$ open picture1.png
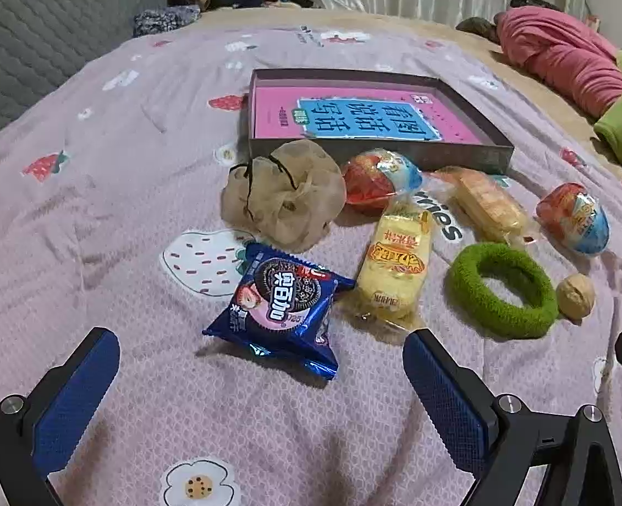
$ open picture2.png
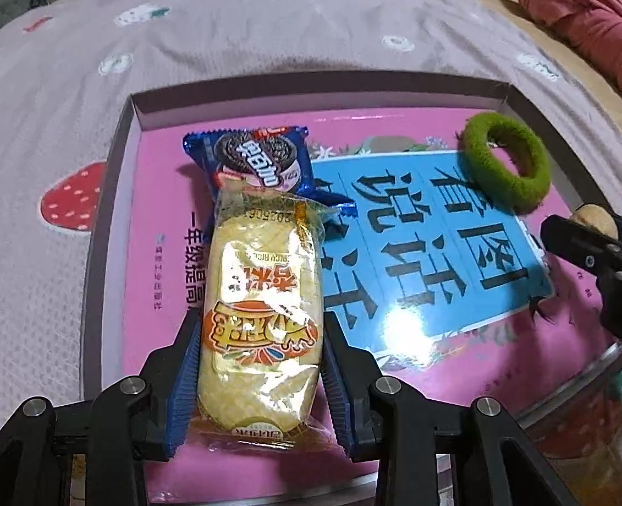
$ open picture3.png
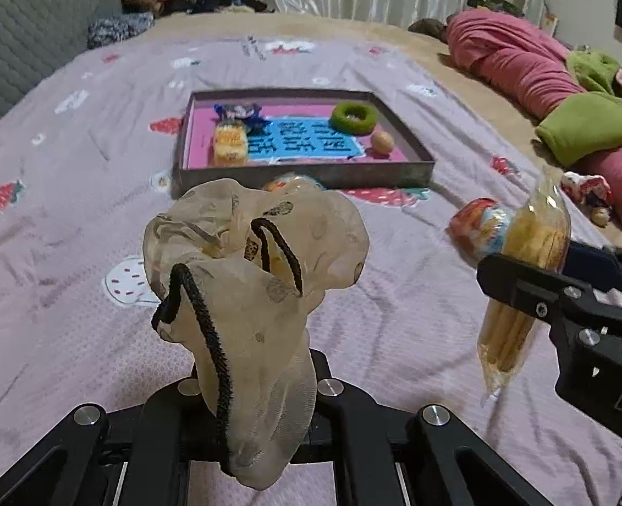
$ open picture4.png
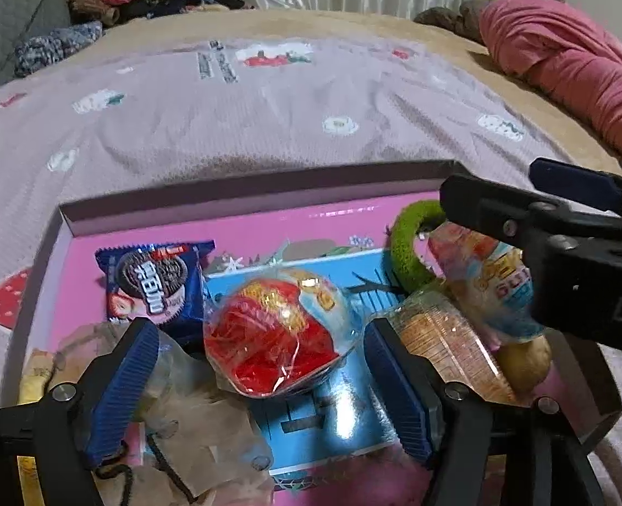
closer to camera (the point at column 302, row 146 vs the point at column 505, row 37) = point at column 302, row 146
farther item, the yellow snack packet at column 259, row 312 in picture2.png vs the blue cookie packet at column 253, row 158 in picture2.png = blue cookie packet
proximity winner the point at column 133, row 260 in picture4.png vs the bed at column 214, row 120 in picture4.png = point at column 133, row 260 in picture4.png
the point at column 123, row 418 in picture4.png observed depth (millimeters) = 72
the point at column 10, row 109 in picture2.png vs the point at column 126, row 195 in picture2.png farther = point at column 10, row 109 in picture2.png
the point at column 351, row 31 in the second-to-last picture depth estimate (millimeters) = 1164
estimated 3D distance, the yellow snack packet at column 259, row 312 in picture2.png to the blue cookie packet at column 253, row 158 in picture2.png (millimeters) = 82
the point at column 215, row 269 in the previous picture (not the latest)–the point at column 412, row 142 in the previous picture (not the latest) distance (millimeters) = 439
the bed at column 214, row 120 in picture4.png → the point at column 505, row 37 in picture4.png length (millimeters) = 728
